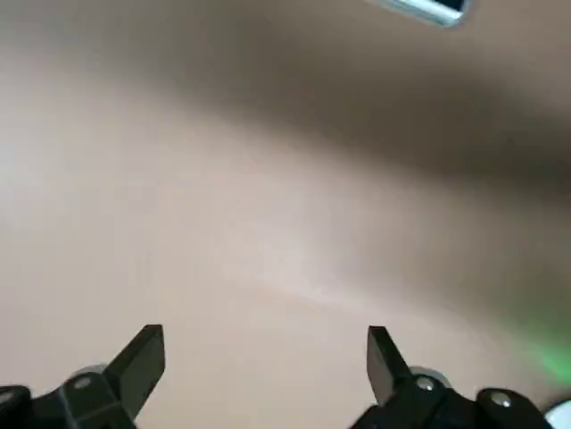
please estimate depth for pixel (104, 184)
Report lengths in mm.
400 millimeters
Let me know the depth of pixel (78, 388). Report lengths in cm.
9.4 centimeters
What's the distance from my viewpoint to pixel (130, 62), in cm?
37.0 centimeters
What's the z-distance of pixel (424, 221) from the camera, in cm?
44.9 centimeters
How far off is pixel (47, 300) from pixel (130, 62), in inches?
12.1 inches
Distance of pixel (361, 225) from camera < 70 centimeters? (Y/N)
Y
